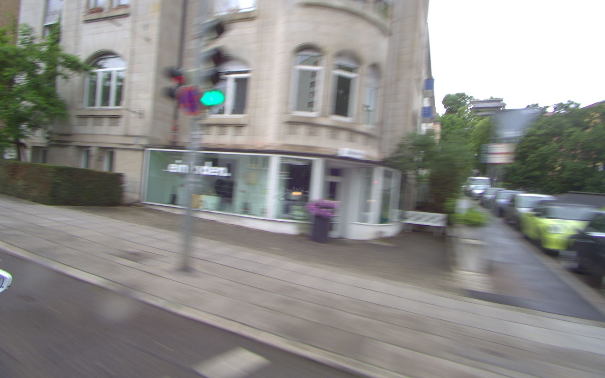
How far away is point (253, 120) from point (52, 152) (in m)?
8.68

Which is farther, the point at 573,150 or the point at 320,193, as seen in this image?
the point at 573,150

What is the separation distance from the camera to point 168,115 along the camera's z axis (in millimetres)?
11594

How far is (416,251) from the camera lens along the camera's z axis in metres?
9.07

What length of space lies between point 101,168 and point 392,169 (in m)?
10.8

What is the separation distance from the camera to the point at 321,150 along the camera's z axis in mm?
9739

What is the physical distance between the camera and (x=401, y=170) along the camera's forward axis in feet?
37.8

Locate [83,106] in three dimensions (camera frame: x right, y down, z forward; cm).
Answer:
(-881, -350, 1239)

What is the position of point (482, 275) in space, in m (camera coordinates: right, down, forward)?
(3.56, 1.51, 6.21)

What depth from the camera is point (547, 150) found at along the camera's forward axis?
44613mm

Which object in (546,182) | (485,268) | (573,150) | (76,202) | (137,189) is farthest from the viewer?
(546,182)

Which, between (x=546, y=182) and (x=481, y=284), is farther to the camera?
(x=546, y=182)

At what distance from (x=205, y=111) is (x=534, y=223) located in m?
10.4

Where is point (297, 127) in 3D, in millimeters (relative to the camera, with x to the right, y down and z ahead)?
(-198, -2120, 9710)

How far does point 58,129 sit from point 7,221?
7613 mm

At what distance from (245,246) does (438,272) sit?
425 centimetres

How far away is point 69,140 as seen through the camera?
1228 centimetres

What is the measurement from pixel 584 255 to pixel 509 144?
2642mm

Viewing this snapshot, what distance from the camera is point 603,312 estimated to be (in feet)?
15.4

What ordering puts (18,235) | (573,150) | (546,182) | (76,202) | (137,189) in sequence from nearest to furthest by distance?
(18,235) < (76,202) < (137,189) < (573,150) < (546,182)

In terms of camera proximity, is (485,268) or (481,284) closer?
(481,284)

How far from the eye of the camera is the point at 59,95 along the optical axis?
12651 millimetres

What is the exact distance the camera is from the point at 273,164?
29.5ft
